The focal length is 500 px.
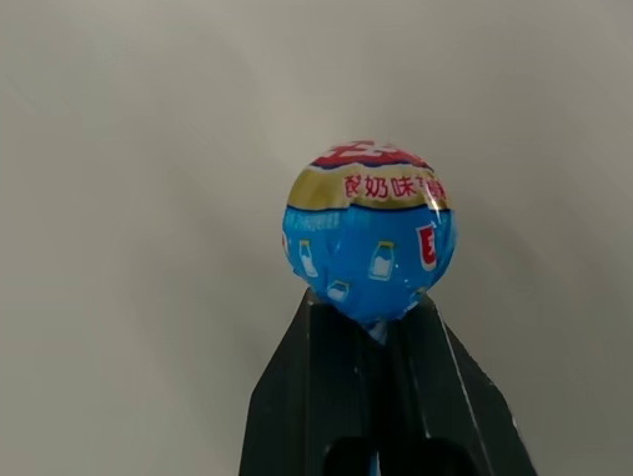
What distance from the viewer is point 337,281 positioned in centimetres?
7.1

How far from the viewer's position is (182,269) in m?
0.12

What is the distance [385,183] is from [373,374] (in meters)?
0.03

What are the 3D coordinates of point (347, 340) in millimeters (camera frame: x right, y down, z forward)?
(4, 15, 71)

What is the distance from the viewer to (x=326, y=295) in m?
0.07

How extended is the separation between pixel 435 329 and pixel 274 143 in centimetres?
7.5

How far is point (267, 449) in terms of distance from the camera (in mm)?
59

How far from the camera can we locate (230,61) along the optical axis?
13.4cm

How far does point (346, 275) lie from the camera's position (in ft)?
0.23

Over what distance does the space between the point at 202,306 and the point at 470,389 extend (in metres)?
0.07

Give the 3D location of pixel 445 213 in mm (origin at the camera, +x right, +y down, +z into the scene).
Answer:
(19, -4, 74)

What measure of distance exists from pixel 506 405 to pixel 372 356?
0.02 metres

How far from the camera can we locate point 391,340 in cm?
7.2

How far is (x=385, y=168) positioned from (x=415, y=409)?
0.115 ft

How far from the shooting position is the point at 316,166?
0.257ft

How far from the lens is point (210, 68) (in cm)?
13.3

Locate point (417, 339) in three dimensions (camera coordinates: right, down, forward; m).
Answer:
(0.015, 0.015, 0.071)
